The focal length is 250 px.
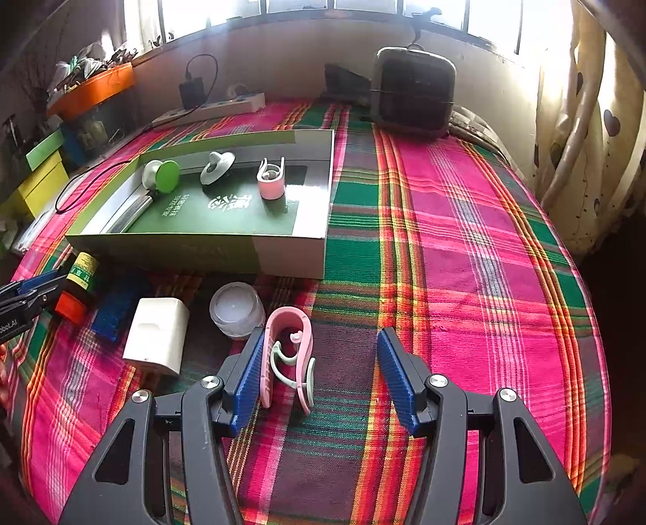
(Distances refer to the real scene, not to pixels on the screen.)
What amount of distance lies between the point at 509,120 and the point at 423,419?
63.1 centimetres

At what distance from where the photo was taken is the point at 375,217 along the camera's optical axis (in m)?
0.185

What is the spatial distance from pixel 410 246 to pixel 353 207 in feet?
0.187

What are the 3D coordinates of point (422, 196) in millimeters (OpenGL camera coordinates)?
(92, 68, -206)

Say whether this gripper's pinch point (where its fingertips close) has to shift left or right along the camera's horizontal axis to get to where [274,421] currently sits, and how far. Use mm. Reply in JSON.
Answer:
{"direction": "left", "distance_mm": 23}

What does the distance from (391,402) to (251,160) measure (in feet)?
0.794

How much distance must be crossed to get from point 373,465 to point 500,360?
0.093 metres

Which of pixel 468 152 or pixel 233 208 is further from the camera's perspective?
pixel 468 152

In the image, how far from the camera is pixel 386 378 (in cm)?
9.9

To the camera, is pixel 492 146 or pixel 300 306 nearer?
pixel 300 306

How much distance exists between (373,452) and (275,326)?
7.8 centimetres

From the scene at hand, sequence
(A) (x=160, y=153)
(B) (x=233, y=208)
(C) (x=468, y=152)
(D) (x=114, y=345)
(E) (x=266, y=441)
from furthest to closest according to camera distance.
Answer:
(C) (x=468, y=152)
(A) (x=160, y=153)
(B) (x=233, y=208)
(D) (x=114, y=345)
(E) (x=266, y=441)

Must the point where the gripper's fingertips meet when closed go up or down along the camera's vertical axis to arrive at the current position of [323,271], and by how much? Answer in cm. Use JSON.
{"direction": "up", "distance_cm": 3.7}

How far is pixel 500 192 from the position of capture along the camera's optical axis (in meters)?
0.224

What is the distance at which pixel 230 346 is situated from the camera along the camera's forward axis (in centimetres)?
12.3

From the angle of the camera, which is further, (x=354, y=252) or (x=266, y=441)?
(x=354, y=252)

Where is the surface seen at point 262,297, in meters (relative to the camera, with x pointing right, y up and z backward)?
(-0.034, -0.015, -0.142)

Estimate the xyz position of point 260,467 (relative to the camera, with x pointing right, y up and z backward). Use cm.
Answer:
(-2.8, -8.9, -8.5)

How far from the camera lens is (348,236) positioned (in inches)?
6.78

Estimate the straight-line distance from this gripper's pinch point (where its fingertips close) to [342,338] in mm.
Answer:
10

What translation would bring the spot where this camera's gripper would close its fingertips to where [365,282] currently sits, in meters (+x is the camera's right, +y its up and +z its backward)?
(0.025, 0.030, -0.019)

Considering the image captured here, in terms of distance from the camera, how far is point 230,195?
0.664 ft

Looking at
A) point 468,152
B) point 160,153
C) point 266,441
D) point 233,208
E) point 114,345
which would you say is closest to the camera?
point 266,441

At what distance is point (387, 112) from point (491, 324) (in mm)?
299

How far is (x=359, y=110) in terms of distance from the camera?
1.246ft

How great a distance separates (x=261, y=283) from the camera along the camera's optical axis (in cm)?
14.8

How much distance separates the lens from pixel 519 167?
1.320 ft
